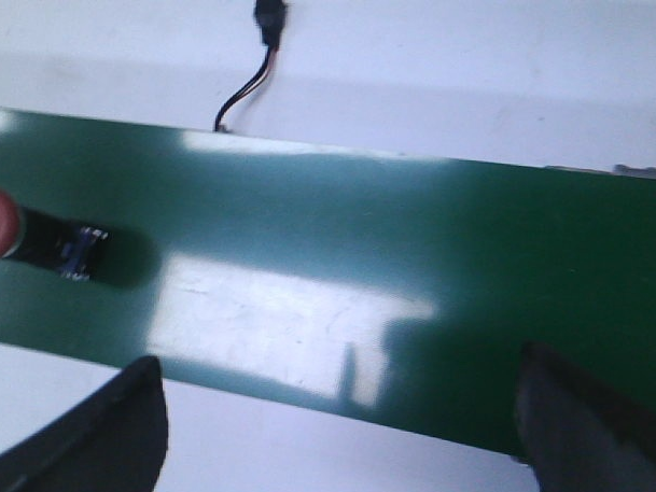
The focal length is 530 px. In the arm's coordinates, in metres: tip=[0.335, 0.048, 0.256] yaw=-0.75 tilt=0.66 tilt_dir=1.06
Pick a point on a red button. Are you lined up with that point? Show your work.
Red button: at (7, 218)
Going straight down, the gripper lands at: (401, 393)
Offset right in the image ≈ -0.168 m
Offset up in the image ≈ 0.082 m
Image right, in the arm's axes = (cos(yaw), sin(yaw)) = (cos(-0.75), sin(-0.75)) = (0.732, -0.682)
Image up, in the arm's axes = (-sin(yaw), cos(yaw)) = (0.682, 0.732)
Move = offset right × image right + offset up × image up = -0.168 × (0.732, -0.682) + 0.082 × (0.682, 0.732) = (-0.067, 0.175) m
Goal = tip + move = (0.335, 0.048) + (-0.067, 0.175) = (0.268, 0.223) m
Length of the move = √((-0.067)² + 0.175²) = 0.187 m
Lined up (within 0.02 m)? 0.187 ≥ 0.02, so no
